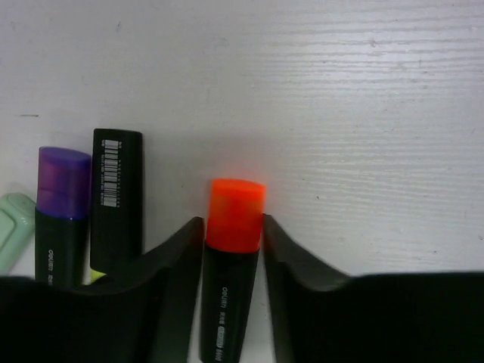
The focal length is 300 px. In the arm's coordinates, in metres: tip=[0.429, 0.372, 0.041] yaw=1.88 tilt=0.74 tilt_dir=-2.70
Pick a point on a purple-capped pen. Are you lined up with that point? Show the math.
Purple-capped pen: at (64, 168)
Going straight down, the gripper lands at: (233, 222)
Error right in the picture ≈ -0.079 m
Error up in the picture ≈ 0.028 m
Picture right, in the arm's axes = (cos(yaw), sin(yaw)) = (cos(1.88), sin(1.88)) = (-0.304, 0.953)
Picture up, in the arm's axes = (-sin(yaw), cos(yaw)) = (-0.953, -0.304)
Move = error right × picture right + error up × picture up = -0.079 × (-0.304, 0.953) + 0.028 × (-0.953, -0.304) = (-0.003, -0.084) m
Target = tip + move = (0.429, 0.372) + (-0.003, -0.084) = (0.426, 0.288) m
Distance to move = √((-0.003)² + (-0.084)²) = 0.084 m
Lined up (within 0.02 m)? 0.084 ≥ 0.02, so no
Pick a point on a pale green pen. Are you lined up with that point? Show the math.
Pale green pen: at (17, 207)
Going straight down, the gripper lands at: (233, 222)
Error right in the picture ≈ -0.113 m
Error up in the picture ≈ 0.008 m
Picture right, in the arm's axes = (cos(yaw), sin(yaw)) = (cos(1.88), sin(1.88)) = (-0.304, 0.953)
Picture up, in the arm's axes = (-sin(yaw), cos(yaw)) = (-0.953, -0.304)
Move = error right × picture right + error up × picture up = -0.113 × (-0.304, 0.953) + 0.008 × (-0.953, -0.304) = (0.027, -0.110) m
Target = tip + move = (0.429, 0.372) + (0.027, -0.110) = (0.456, 0.262) m
Distance to move = √(0.027² + (-0.110)²) = 0.113 m
Lined up (within 0.02 m)? 0.113 ≥ 0.02, so no
